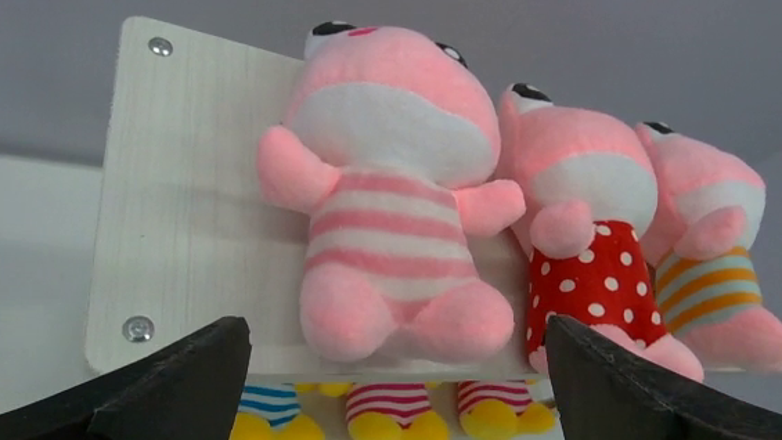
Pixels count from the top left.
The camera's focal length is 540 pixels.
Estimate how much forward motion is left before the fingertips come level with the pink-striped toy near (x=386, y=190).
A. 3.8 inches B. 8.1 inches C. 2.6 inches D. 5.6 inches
A
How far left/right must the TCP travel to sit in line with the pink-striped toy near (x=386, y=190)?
left by 0.3 inches
